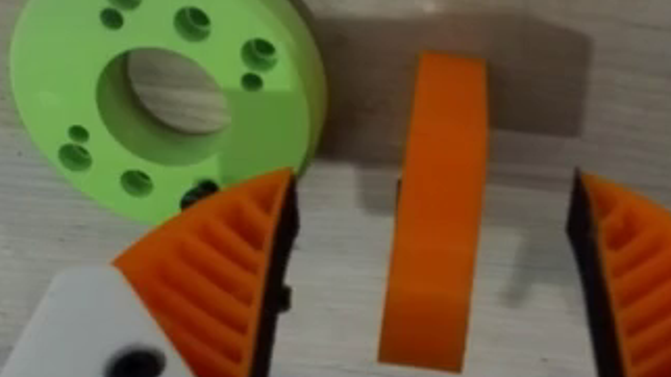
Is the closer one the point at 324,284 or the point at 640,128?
the point at 640,128

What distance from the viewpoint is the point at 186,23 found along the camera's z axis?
19.9cm

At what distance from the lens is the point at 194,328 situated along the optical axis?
0.443ft

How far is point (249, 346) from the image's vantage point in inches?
5.20

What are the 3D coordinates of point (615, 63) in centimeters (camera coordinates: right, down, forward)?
(7.7, -3.5, 20.3)

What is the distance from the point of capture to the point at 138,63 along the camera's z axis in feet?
0.737

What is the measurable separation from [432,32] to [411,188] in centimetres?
6.2

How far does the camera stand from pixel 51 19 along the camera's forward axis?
201 mm

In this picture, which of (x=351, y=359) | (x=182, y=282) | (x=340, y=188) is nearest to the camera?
(x=182, y=282)

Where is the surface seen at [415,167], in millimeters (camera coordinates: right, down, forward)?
(18, -5, 165)

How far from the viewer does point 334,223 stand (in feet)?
0.834

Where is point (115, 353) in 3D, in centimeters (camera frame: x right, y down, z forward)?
(-3.4, 2.6, 12.6)

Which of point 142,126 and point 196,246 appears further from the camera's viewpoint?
point 142,126

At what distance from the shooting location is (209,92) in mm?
228

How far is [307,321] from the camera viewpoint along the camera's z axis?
0.297m

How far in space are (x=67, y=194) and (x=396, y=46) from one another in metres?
0.121

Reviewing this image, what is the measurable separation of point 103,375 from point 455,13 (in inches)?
5.08

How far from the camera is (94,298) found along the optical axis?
0.450ft

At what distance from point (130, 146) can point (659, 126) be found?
0.152 metres

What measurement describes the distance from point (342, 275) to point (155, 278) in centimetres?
13.3

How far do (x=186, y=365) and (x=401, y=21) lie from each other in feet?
0.387

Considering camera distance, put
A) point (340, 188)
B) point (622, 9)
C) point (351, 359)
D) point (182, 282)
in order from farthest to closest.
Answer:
point (351, 359) > point (340, 188) > point (622, 9) > point (182, 282)
